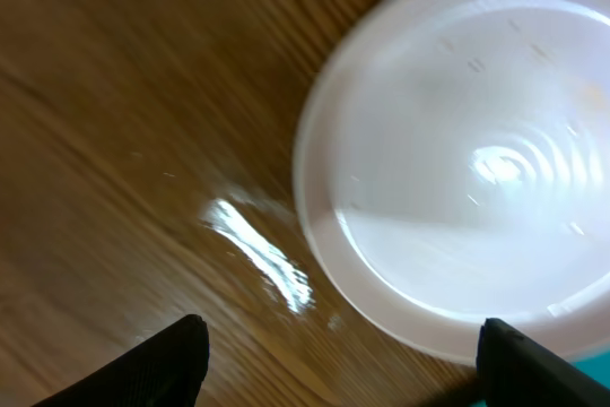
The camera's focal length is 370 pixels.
> How far off is the white plate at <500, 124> from the hand's fingertips?
1. 34 mm
2. 131 mm
3. 67 mm
2. 131 mm
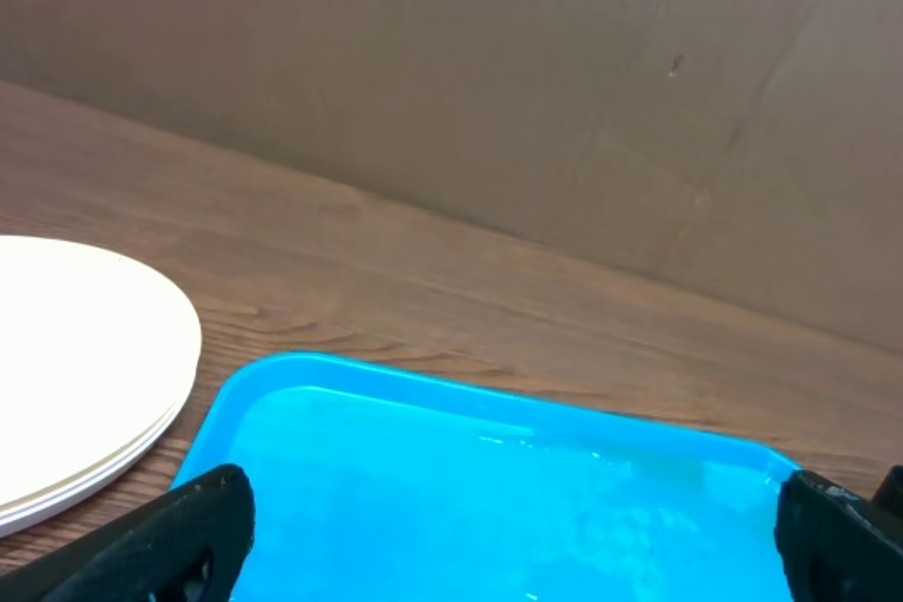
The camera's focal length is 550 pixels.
> How far off is the tray at <448, 492> from the hand's fingertips?
1. 351 mm
2. 216 mm
3. 569 mm
4. 133 mm
2. 216 mm
